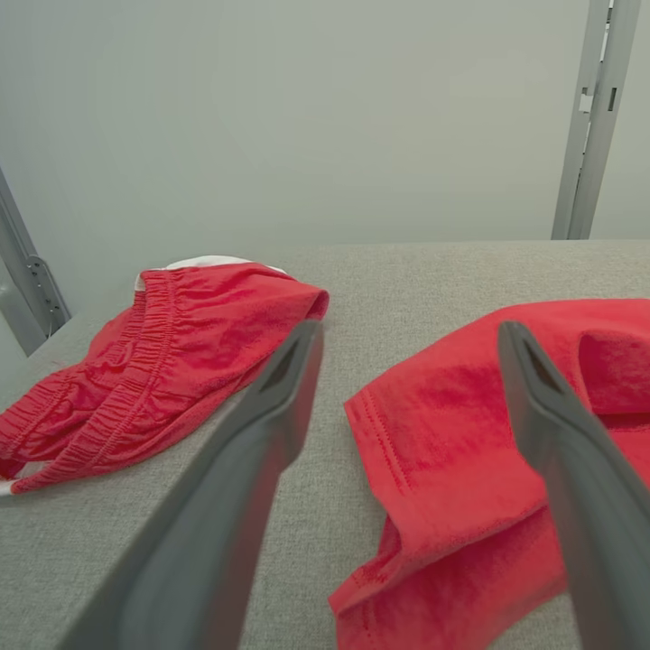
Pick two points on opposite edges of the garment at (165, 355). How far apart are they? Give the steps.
Physical span ≈ 20.1 cm
Edges: (14, 494), (264, 265)
Span in the image = sqrt((264 - 14)^2 + (494 - 265)^2) = 339 px
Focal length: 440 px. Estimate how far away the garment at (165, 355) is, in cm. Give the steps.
Depth = focal length * physical span / span in the image = 440 * 20.1 / 339 = 26.1 cm
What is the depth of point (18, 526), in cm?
21.4
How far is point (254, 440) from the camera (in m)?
0.07
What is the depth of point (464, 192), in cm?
76.7
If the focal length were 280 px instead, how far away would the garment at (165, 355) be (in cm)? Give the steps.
Depth = focal length * physical span / span in the image = 280 * 20.1 / 339 = 16.6 cm
